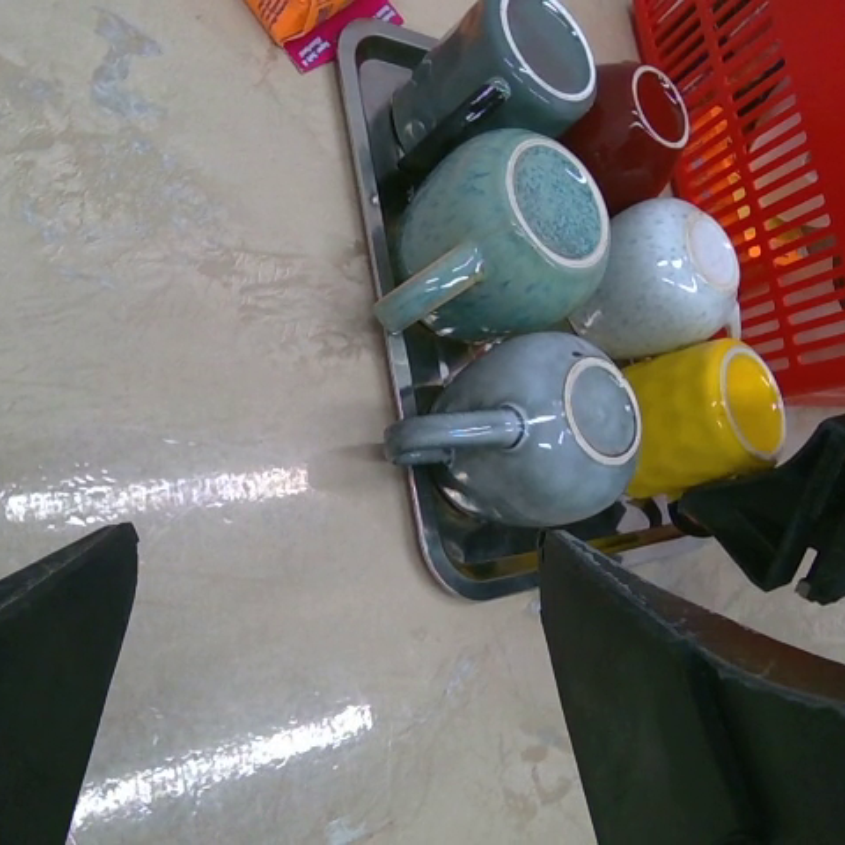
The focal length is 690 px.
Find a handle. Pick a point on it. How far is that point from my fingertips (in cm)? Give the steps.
Where the fingertips would meet: pixel (334, 541), depth ≈ 14.8 cm
Handle: pixel (418, 440), depth ≈ 30.2 cm
Ahead = object depth − fingertip depth = 30.2 − 14.8 = 15.4 cm
Right of the fingertips ≈ 2.8 cm
Down from the fingertips ≈ -1.9 cm
Total distance = √(ahead² + right² + down²) = √(15.4² + 2.8² + (-1.9)²) = 15.8 cm
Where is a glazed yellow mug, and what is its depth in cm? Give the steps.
Pixel: (710, 404)
Edge pixels: (677, 352), (715, 479)
Size in pixels = √((715 − 677)² + (479 − 352)²) = 133 px
Real size ≈ 7.7 cm
Distance = focal length × real size ÷ size in pixels = 690 × 7.7 ÷ 133 = 39.9 cm
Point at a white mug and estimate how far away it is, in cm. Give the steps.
Pixel: (664, 298)
Edge pixels: (637, 205), (665, 351)
Size in pixels = √((665 − 637)² + (351 − 205)²) = 149 px
Real size ≈ 8.9 cm
Distance = focal length × real size ÷ size in pixels = 690 × 8.9 ÷ 149 = 41.2 cm
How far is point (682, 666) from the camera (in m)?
0.08
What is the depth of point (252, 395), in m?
0.33
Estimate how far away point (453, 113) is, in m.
0.36
